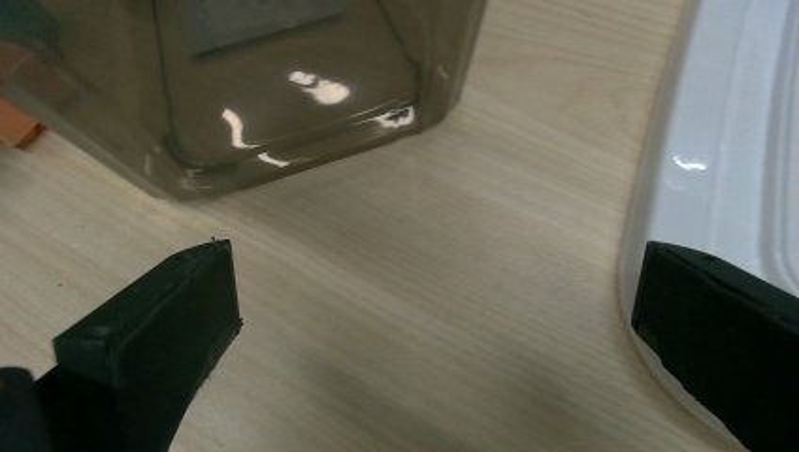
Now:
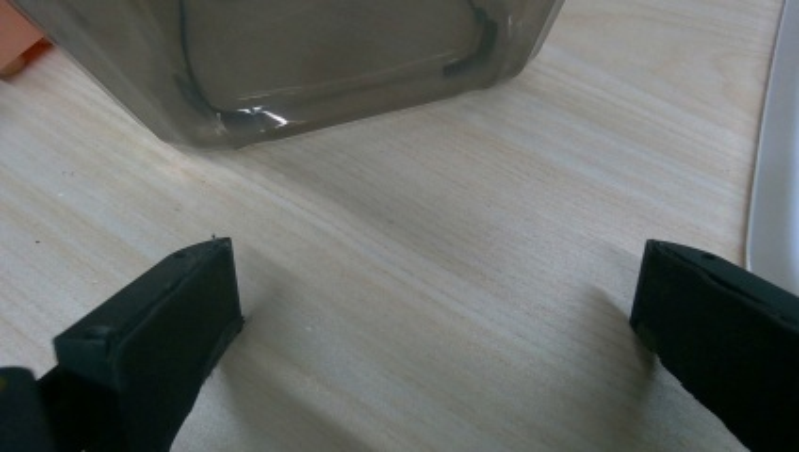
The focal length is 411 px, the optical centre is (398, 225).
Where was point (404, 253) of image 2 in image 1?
[350, 277]
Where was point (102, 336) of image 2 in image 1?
on the gripper
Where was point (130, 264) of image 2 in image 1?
hidden
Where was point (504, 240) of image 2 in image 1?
[429, 262]
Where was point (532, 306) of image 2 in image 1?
[450, 314]
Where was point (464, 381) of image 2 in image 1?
[395, 376]
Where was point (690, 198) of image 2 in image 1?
[583, 218]
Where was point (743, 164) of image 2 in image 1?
[628, 186]
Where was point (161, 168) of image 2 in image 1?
[154, 218]
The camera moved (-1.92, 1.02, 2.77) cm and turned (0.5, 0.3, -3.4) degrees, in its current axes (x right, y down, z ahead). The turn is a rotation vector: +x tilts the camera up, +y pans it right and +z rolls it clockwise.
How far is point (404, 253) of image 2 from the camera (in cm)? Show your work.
In image 1: (350, 277)
Lens distortion: small
With the camera's turn undone = (350, 277) rotated by (-0.5, -0.3, 3.4) degrees = (345, 278)
Parallax in x = 345 - 404 = -59 px
Pixels from centre = 345 - 398 = -53 px
Depth = (focal length * move right - pixels from centre * move ahead) / parallax = (411 * (-1.92) - (-53) * 2.77) / (-59) = (-789.12 - (-146.81)) / (-59) = -642.31 / (-59) = 10.9 cm
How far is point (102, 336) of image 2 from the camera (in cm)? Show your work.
In image 1: it moves with the camera, so can't triangulate
Depth by eye ≈ 5.2 cm
